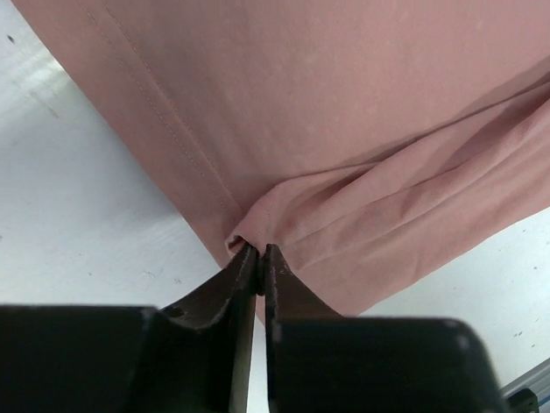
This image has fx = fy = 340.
The camera is separated from the point at (329, 152) by 6.8 in.
The distance between the lens and the point at (402, 17) is 6.0 in.
The scene depth at the point at (355, 136) is 6.8 in.
Between the point at (96, 101) and the point at (199, 170), the one that comes first in depth is the point at (96, 101).
Between the point at (355, 136) and the point at (402, 17), the distance is 2.2 in.
From the viewpoint of this photo, the point at (447, 161) is 7.4 in away.
The distance from the point at (122, 209) to the point at (329, 152) is 4.0 in.
